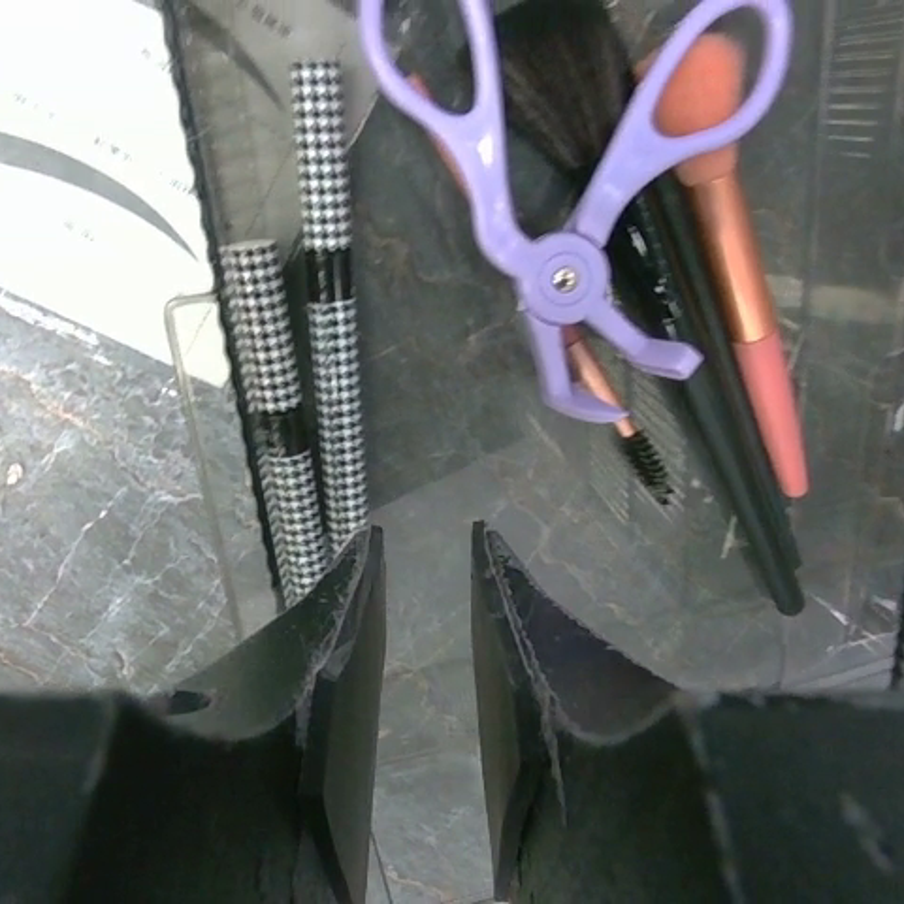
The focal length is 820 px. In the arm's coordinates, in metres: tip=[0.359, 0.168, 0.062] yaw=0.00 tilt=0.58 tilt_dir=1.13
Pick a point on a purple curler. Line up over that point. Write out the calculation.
Purple curler: at (554, 264)
Where the gripper would land: (372, 449)
Offset right in the picture ≈ 0.034 m
Offset up in the picture ≈ 0.046 m
Picture right, in the arm's axes = (cos(yaw), sin(yaw)) = (cos(0.00), sin(0.00)) = (1.000, 0.000)
Picture up, in the arm's axes = (-sin(yaw), cos(yaw)) = (0.000, 1.000)
Move = offset right * picture right + offset up * picture up = 0.034 * (1.000, 0.000) + 0.046 * (0.000, 1.000) = (0.034, 0.046) m
New position = tip + move = (0.359, 0.168) + (0.034, 0.046) = (0.393, 0.214) m
Length of the move = sqrt(0.034^2 + 0.046^2) = 0.057 m
Lined up before the move (within 0.02 m)? 0.057 >= 0.02, so no
